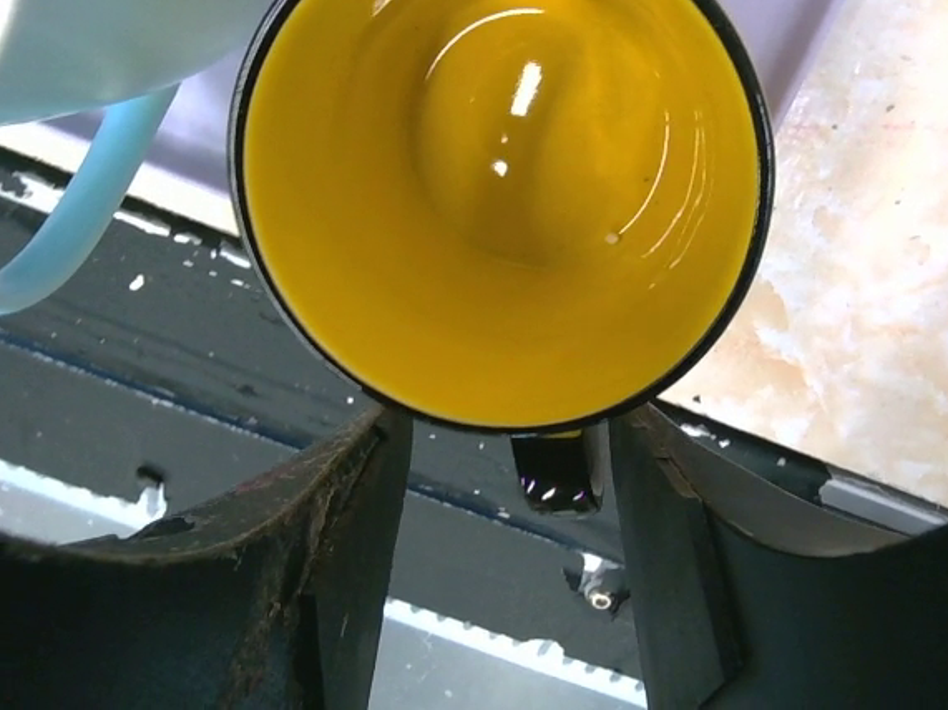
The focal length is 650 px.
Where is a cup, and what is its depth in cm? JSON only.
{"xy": [503, 163], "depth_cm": 14.7}
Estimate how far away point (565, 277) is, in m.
0.145
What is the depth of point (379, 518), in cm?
11.5
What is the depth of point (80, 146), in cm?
19.9
